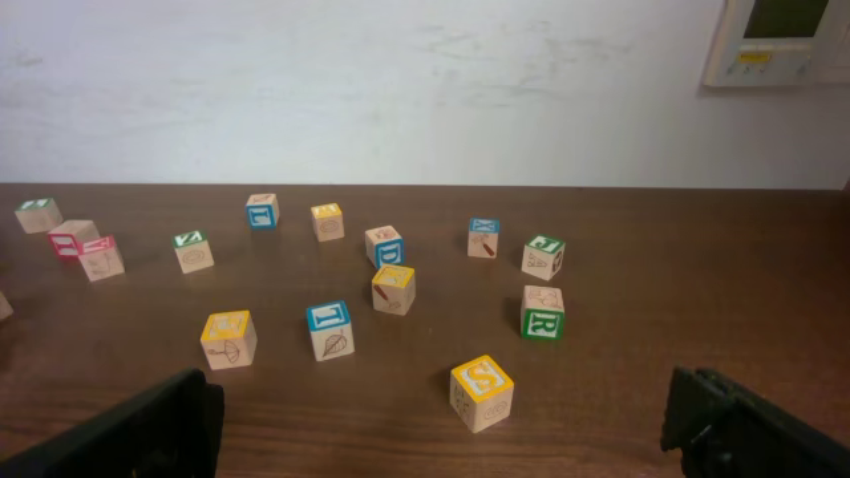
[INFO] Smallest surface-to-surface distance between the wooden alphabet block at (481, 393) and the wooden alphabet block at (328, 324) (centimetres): 8.8
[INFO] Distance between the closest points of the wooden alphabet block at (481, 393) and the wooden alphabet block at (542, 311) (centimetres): 6.8
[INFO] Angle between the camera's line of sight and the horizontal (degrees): 30
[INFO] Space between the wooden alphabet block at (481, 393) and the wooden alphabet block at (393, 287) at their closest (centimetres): 9.8
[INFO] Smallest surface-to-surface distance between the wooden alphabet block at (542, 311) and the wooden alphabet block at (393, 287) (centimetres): 9.2
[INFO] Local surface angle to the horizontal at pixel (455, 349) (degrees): 0
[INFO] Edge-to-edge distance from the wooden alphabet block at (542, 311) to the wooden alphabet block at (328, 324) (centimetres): 13.1
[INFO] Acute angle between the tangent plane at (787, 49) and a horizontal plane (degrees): 89
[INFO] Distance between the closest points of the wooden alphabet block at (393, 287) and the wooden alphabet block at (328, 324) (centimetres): 3.8
